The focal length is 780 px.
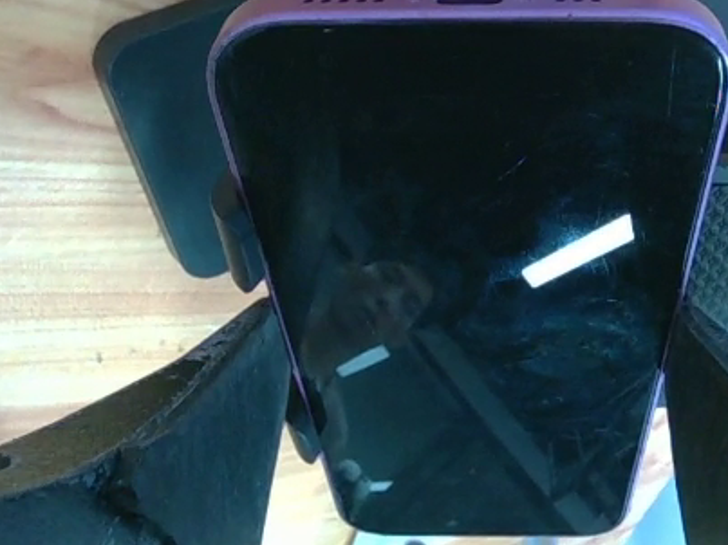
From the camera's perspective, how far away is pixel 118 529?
8.1 centimetres

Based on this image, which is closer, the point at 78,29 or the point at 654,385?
the point at 654,385

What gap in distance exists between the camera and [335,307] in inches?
5.09

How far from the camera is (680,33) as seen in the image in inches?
3.46

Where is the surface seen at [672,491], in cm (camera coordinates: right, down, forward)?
(28.0, 20.0, 68.5)

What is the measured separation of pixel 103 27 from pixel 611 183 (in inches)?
4.47

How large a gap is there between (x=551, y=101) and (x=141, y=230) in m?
0.13

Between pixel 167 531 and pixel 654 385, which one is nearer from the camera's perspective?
pixel 167 531

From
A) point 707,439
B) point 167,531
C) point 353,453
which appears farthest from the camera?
point 353,453

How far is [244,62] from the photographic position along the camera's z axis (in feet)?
0.33

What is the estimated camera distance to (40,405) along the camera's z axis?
0.712 ft

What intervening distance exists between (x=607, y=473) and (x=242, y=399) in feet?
0.25

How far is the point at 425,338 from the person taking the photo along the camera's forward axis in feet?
0.43

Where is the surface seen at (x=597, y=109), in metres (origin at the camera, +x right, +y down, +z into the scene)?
(0.030, -0.021, 0.097)

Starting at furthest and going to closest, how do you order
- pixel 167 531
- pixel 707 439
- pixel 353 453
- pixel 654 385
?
pixel 353 453 > pixel 654 385 > pixel 707 439 > pixel 167 531

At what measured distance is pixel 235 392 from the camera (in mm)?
115

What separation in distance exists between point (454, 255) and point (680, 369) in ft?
0.15

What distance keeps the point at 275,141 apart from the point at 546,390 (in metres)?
0.07

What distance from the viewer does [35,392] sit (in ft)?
0.70

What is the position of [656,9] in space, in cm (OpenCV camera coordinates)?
(3.5, -3.2, 8.8)

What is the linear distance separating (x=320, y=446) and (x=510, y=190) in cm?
7.1

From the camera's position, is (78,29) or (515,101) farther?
(78,29)

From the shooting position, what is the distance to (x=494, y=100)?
0.322 ft
